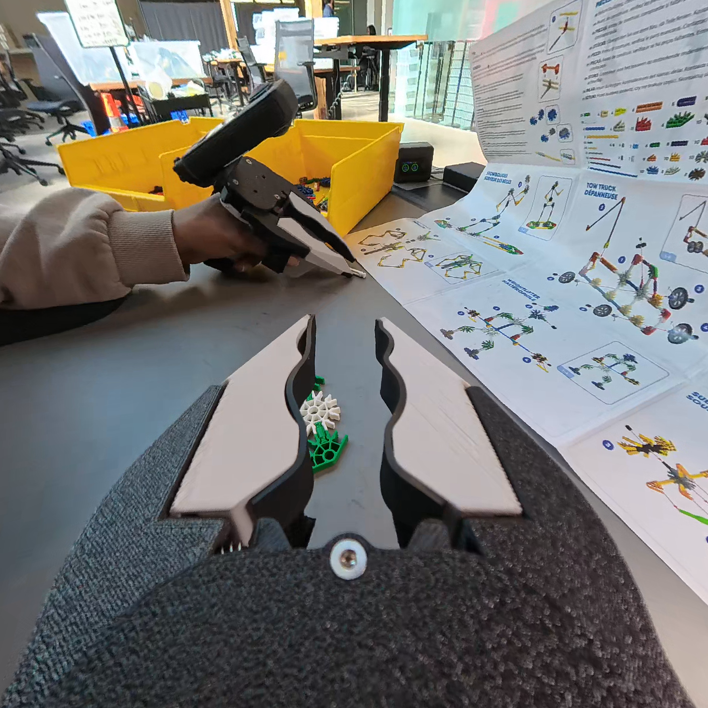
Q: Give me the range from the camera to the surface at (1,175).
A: Close to 120.6 inches.
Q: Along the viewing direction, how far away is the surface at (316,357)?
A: 11.1 inches, roughly.
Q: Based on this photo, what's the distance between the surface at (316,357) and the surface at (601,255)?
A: approx 12.2 inches
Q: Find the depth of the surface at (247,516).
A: Maybe 2.5 inches.
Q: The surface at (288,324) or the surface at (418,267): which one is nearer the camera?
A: The surface at (288,324) is the nearer one.
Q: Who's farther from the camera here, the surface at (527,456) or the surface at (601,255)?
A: The surface at (601,255), by depth.
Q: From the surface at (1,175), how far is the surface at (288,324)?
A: Estimated: 184.7 inches.
